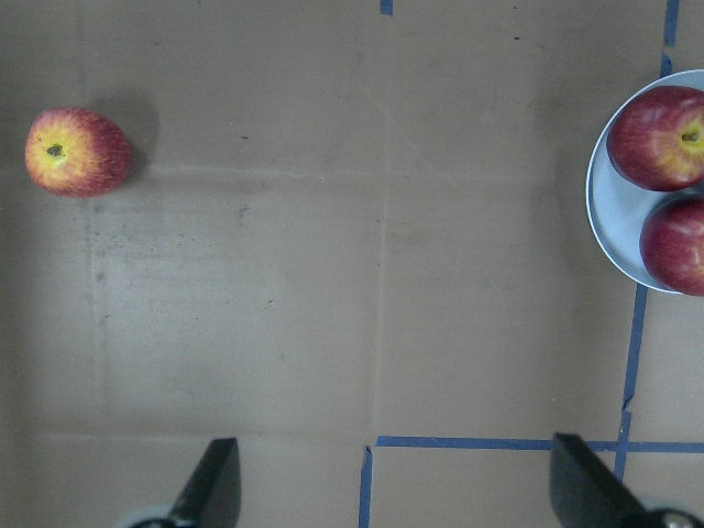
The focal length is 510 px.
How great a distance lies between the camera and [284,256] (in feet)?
1.44

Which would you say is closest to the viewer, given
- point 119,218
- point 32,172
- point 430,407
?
point 32,172

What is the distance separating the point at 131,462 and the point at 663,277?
487mm

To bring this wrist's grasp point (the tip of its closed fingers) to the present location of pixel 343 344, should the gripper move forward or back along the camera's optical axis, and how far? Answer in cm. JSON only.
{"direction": "forward", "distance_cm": 29.2}

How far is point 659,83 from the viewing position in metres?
0.40

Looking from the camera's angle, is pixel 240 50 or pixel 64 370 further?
pixel 64 370

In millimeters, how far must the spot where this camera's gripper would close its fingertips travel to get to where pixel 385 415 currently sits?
313

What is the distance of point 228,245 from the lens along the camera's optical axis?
43.8 cm

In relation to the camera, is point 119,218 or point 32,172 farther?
point 119,218

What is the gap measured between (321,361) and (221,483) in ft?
1.08

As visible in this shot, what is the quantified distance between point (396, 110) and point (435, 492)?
34.7 centimetres

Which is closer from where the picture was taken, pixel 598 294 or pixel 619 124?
pixel 619 124

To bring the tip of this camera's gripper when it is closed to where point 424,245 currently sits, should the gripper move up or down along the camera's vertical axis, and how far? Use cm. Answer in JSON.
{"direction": "up", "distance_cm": 7.5}

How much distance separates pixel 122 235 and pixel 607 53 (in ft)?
1.42

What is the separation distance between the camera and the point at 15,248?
1.430ft

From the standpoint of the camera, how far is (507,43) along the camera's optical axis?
414mm

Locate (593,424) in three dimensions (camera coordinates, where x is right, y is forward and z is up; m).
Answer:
(0.220, 0.468, -0.145)

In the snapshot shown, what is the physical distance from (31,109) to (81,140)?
9.9 centimetres

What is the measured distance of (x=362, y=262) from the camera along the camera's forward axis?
0.44 meters

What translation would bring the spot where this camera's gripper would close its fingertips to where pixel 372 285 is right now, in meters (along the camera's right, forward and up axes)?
(0.004, 0.284, 0.041)

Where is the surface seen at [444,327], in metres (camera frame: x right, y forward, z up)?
(0.081, 0.451, -0.054)

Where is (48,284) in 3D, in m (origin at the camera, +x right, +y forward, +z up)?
(-0.263, 0.440, -0.016)

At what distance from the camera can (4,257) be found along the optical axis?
43.7 cm

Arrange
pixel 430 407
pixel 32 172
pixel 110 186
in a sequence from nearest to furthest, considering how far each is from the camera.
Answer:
pixel 32 172 → pixel 110 186 → pixel 430 407

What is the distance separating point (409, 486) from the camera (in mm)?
475

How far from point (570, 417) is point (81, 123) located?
47.2 centimetres

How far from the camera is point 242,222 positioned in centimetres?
43.5
